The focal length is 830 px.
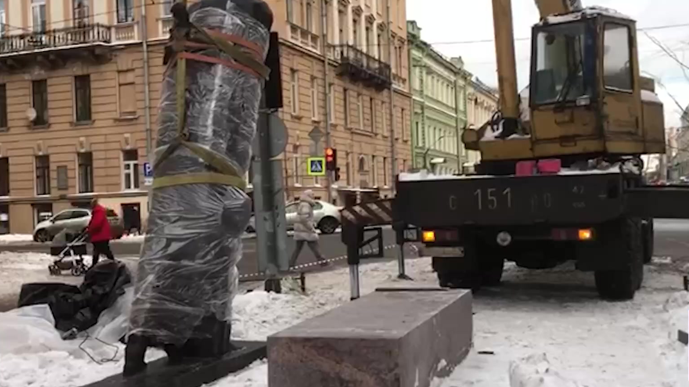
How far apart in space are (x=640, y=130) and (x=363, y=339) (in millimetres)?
6833

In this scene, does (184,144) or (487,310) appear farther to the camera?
(487,310)

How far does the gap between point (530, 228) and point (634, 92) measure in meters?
2.47

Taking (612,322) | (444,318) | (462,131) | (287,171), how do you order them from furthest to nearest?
(287,171) → (462,131) → (612,322) → (444,318)

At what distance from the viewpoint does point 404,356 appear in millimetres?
4730

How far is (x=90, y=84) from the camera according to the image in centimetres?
3565

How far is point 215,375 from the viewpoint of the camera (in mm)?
5967

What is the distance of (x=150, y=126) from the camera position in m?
33.9

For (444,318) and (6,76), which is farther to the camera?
(6,76)

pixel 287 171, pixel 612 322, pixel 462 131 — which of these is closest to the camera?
pixel 612 322

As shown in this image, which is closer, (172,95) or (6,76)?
(172,95)

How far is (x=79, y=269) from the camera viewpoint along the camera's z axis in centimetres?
1691

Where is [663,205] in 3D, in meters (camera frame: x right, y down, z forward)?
(3.34, 0.13, 8.55)

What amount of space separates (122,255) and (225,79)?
17.0m

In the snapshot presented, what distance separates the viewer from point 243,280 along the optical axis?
13609mm

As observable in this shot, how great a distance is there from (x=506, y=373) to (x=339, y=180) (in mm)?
35700

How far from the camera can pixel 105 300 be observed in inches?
308

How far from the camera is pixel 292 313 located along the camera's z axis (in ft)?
29.8

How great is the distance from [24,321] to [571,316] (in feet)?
17.1

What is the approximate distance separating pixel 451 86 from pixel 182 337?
6840 cm

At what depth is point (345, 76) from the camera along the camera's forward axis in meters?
43.4

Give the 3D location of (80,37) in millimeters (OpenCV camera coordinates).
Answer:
(-11159, -6598, 35501)

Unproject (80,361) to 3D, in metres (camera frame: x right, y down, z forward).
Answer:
(-2.08, 1.33, 6.63)
